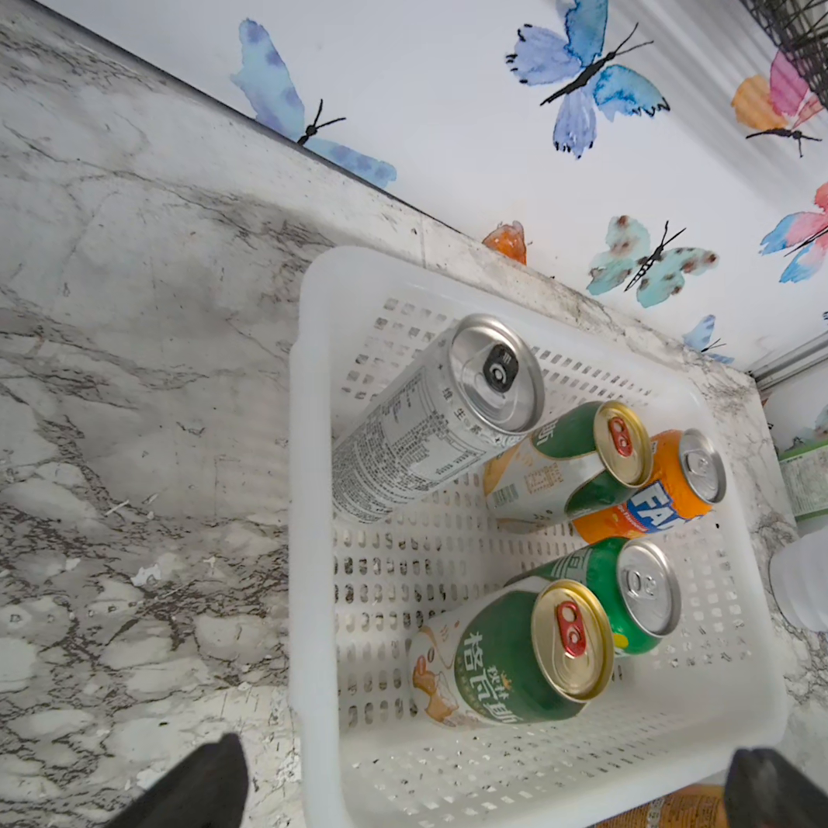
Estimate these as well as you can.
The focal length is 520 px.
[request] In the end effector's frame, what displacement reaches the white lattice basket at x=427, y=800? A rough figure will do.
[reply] About 2 cm left, 13 cm down and 8 cm forward.
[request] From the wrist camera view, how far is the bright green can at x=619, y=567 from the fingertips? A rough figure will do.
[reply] Looks like 20 cm.
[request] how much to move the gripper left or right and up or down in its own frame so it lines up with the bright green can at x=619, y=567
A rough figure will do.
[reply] To center the bright green can at x=619, y=567 on the tool axis, the gripper moves 7 cm right and 8 cm down.
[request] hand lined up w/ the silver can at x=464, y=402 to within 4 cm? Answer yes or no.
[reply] Yes
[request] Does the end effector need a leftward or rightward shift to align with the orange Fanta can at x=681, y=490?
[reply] My answer: right.
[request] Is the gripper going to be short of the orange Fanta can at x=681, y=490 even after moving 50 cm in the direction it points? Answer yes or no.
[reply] No
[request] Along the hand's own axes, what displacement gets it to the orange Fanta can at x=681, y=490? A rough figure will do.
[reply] In the end effector's own frame, reaching the orange Fanta can at x=681, y=490 takes a move of 13 cm right, 8 cm down and 25 cm forward.
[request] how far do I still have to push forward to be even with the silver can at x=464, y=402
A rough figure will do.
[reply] 14 cm ahead.
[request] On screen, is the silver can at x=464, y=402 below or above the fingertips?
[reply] The silver can at x=464, y=402 appears above the fingertips in the camera image.
